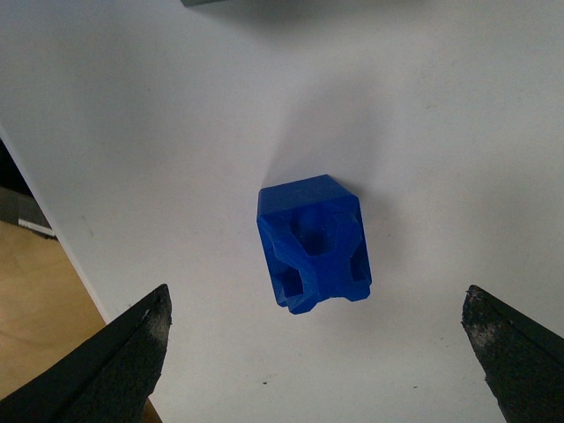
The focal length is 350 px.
Input: quick q: point <304, 13> under 20 in from the cam? Answer yes or no.
Output: Yes.
Input: depth from camera for point <127, 94>
No need to be exact.
Output: Roughly 8 in.
Input: From the camera's viewpoint, is point <186, 315> closer in than point <198, 126>? Answer yes or no.
Output: No.
Input: distance from camera to point <484, 183>? No need to be exact.
Output: Roughly 9 in.
Input: From where this photo was taken, how far away is point <64, 365>? No need to be exact.
Output: Roughly 3 in.
